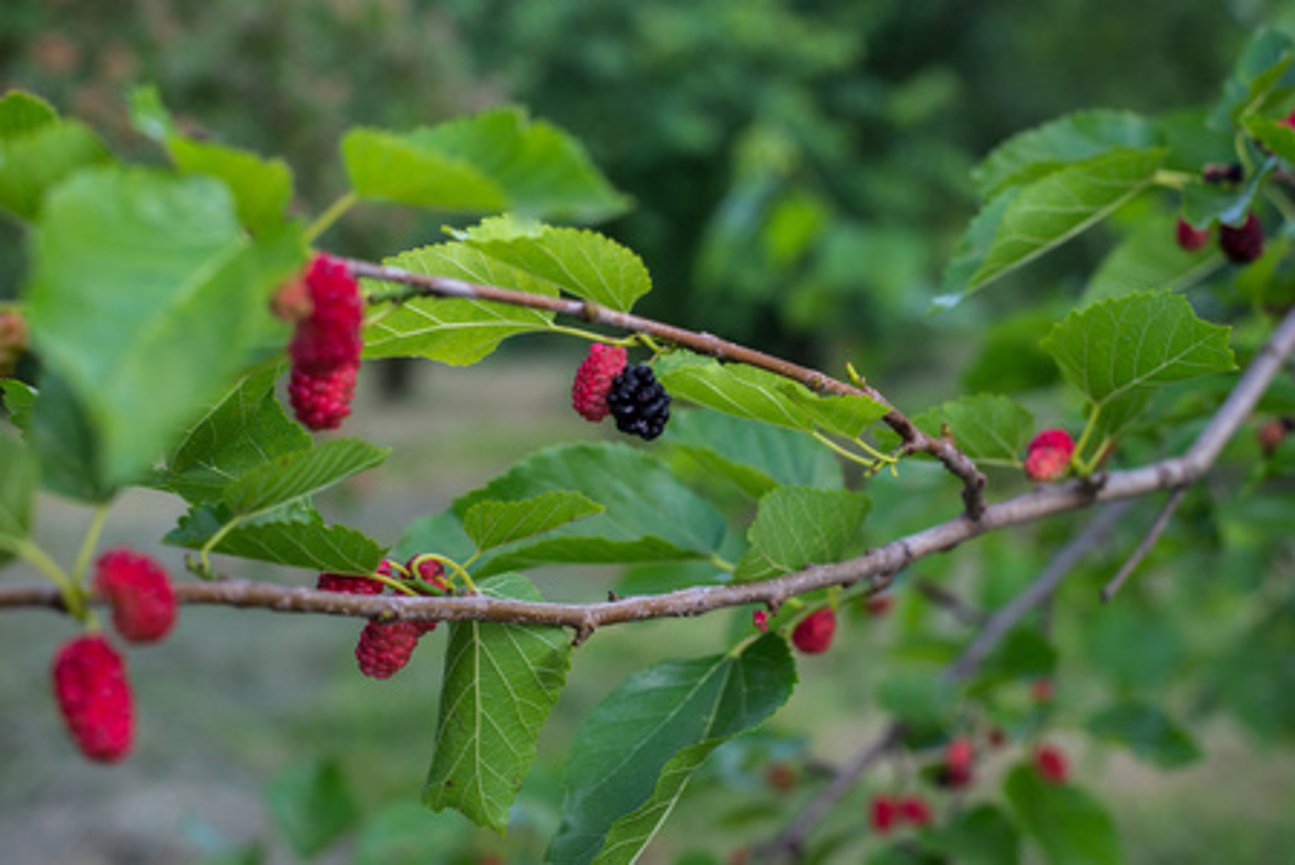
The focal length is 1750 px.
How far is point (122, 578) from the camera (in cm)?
29.6
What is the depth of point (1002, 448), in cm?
43.6
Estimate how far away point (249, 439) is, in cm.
37.2
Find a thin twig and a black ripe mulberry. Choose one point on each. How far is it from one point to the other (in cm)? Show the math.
Thin twig: at (690, 341), depth ≈ 35.1 cm
Black ripe mulberry: at (638, 402), depth ≈ 37.5 cm
Gap across the image ≈ 1.6 cm
Depth gap = 37.5 - 35.1 = 2.4 cm
Straight-line distance = √(gap across the image² + depth gap²) = √(1.6² + 2.4²) = 2.9 cm
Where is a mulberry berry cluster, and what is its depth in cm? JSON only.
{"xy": [327, 347], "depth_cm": 30.5}
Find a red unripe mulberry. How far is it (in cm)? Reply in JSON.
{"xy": [96, 699], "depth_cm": 30.0}
